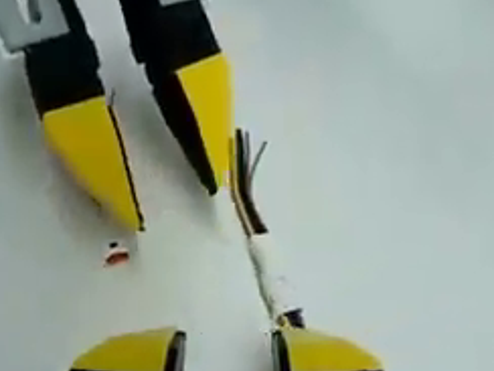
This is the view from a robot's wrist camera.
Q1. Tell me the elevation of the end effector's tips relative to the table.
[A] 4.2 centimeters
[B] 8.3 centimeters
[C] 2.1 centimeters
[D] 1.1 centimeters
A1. [C] 2.1 centimeters

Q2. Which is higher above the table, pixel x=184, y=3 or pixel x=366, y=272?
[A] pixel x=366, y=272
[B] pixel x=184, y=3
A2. [B] pixel x=184, y=3

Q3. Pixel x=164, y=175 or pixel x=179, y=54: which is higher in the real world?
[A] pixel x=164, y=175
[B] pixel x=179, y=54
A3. [B] pixel x=179, y=54

